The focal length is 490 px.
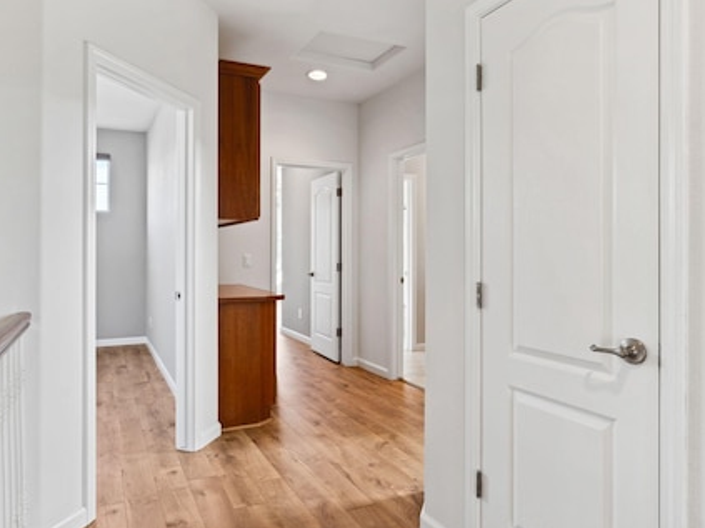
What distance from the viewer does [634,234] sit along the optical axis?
1.39 metres

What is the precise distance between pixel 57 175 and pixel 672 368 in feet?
7.15

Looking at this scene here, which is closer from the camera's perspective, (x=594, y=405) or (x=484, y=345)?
(x=594, y=405)

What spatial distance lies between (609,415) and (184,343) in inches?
88.8

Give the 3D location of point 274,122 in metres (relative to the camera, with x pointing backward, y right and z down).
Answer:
(-4.75, -0.78, -1.38)

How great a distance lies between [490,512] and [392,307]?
287 centimetres

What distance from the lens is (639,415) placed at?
1.40m

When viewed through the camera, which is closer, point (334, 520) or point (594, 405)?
point (594, 405)

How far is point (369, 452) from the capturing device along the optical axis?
2.98 m

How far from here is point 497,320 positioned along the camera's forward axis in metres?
1.81

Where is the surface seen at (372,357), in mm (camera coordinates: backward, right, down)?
(-4942, 176, 922)

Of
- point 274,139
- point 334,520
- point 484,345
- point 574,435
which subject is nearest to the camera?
point 574,435

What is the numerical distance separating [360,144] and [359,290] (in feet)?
5.00

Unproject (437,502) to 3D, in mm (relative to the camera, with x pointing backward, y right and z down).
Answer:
(-2081, 337, 975)

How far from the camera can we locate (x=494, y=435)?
1.82m

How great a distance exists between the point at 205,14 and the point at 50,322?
2.13 m

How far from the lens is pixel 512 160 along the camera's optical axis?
175 centimetres

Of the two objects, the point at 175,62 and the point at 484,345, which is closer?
the point at 484,345

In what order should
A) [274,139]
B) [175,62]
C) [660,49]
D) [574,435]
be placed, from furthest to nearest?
[274,139], [175,62], [574,435], [660,49]

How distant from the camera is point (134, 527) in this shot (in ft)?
6.80

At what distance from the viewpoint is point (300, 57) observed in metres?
3.95

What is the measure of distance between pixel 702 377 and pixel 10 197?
7.48 ft

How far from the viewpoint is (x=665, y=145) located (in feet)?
4.31
